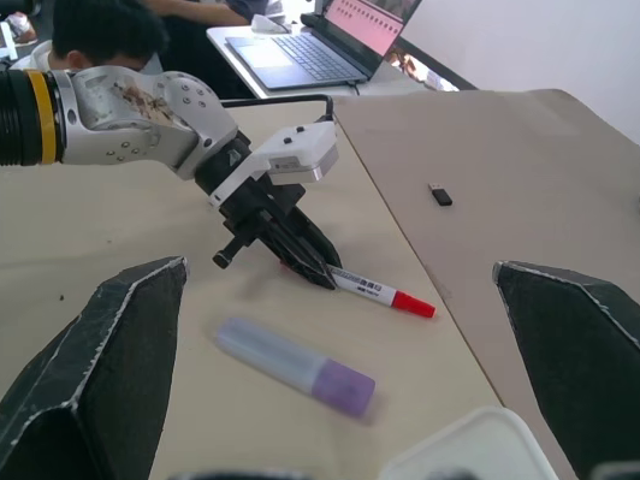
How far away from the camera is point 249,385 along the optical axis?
1.027ft

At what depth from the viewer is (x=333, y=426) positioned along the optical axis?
29.9 centimetres

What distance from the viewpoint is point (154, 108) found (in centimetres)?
31.6

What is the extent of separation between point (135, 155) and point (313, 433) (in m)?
0.216

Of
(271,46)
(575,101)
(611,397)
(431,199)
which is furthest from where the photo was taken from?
(271,46)

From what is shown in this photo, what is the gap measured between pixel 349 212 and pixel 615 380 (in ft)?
1.304

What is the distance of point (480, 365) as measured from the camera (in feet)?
1.140

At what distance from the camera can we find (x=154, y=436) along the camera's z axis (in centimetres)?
7.9

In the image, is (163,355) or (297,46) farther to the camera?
(297,46)

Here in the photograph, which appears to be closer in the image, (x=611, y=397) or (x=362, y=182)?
(x=611, y=397)

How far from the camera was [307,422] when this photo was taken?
299 mm

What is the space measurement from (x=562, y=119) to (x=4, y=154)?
696mm

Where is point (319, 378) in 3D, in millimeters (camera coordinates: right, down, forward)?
(0, 90, 313)

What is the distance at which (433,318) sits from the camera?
37.6 cm

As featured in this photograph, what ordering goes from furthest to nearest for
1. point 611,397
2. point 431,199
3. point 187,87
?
1. point 431,199
2. point 187,87
3. point 611,397

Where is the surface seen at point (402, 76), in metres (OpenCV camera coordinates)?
(0.197, -0.391, 1.128)

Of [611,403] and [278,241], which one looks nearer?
[611,403]

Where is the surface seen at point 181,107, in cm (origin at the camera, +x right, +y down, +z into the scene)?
(-9.9, -9.5, 33.4)

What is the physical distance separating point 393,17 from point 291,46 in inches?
10.71

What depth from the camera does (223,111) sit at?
1.171ft

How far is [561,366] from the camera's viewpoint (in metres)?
0.082

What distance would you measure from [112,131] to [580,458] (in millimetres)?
298

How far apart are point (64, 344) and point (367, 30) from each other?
1.214m
